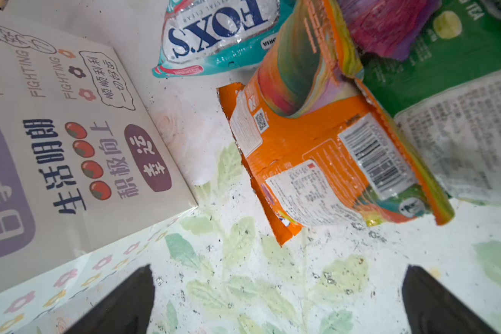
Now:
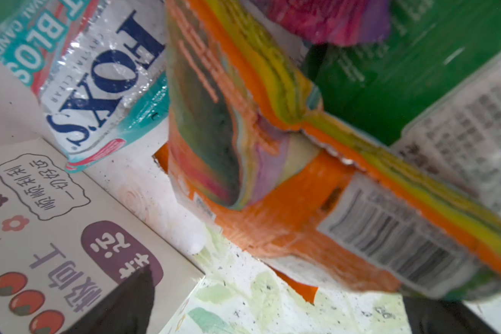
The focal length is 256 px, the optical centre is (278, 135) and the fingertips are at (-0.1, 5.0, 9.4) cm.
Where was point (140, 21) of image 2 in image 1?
[258, 0]
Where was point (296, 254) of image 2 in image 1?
[313, 159]
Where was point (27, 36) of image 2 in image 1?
out of view
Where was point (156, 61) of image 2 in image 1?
[254, 28]
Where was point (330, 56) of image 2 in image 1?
[370, 66]
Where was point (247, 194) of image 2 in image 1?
[307, 106]
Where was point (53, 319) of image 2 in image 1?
[97, 169]
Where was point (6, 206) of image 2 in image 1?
[84, 80]
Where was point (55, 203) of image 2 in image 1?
[113, 97]
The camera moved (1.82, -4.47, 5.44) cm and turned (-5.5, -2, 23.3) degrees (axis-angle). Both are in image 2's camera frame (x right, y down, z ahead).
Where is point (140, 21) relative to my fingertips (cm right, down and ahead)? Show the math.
Same point in image 1: (258, 0)
Lens distortion: small
Without the rotation = (258, 0) rotated by (5.5, 2, -23.3) degrees = (207, -13)
Shift in x = 207 − 140 = 67 px
Pixels from centre = 207 − 278 = -71 px
Depth = (focal length × move right − pixels from centre × move ahead) ÷ shift = (256 × 1.82 − (-71) × 5.44) ÷ 67 = (465.92 − (-386.24)) ÷ 67 = 852.16 ÷ 67 = 12.7 cm
Right of the camera ≈ -6.9 cm
Down from the camera ≈ -5.3 cm
Offset = (right, down, depth) − fingertips = (-6.9, -5.3, 12.7) − (-0.1, 5.0, 9.4) = (-6.8, -10.3, 3.3) cm
Between the fingers? no
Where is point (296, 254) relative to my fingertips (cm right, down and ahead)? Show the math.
Same point in image 1: (313, 159)
Lens distortion: small
Without the rotation = (313, 159) rotated by (5.5, 2, -23.3) degrees = (324, 117)
Shift in y = 117 − 254 = -137 px
Pixels from centre = 117 − 135 = -18 px
Depth = (focal length × move down − pixels from centre × move ahead) ÷ shift = (256 × (-4.47) − (-18) × 5.44) ÷ (-137) = (-1144.32 − (-97.92)) ÷ (-137) = -1046.4 ÷ (-137) = 7.6 cm
Right of the camera ≈ 0.5 cm
Down from the camera ≈ 3.3 cm
Offset = (right, down, depth) − fingertips = (0.5, 3.3, 7.6) − (-0.1, 5.0, 9.4) = (0.6, -1.7, -1.8) cm
Between the fingers? no
